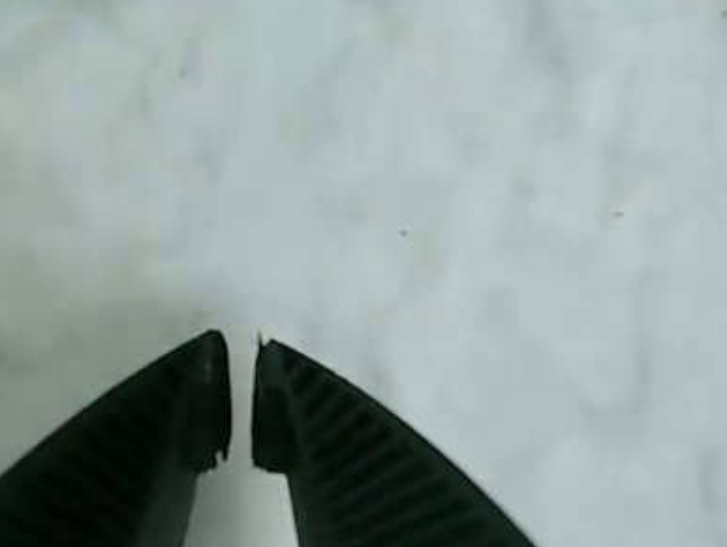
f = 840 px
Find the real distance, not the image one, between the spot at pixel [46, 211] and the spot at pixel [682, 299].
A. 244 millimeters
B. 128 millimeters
B.
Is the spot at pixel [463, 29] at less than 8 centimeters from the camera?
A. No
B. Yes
A.
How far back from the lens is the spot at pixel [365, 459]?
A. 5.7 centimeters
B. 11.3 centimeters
B.
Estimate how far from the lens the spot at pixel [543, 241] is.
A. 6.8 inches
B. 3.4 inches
A.
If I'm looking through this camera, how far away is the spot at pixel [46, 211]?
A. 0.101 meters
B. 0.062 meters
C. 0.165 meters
C.
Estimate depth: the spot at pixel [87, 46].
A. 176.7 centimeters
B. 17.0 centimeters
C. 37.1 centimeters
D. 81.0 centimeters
B.
